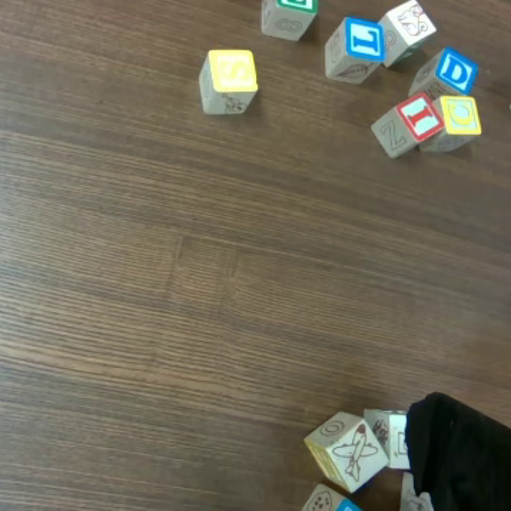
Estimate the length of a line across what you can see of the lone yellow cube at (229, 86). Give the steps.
Actual size ≈ 4.2 cm
Edges: (229, 49), (229, 115)
Size in the image = 115 - 49 = 66 px
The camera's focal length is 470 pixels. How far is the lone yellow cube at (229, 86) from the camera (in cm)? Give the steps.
Depth = focal length * actual size / size in the image = 470 * 4.2 / 66 = 29.9 cm
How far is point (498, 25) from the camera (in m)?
0.396
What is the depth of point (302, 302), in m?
0.307
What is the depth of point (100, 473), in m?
0.261
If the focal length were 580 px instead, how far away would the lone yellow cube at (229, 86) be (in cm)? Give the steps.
Depth = focal length * actual size / size in the image = 580 * 4.2 / 66 = 36.9 cm
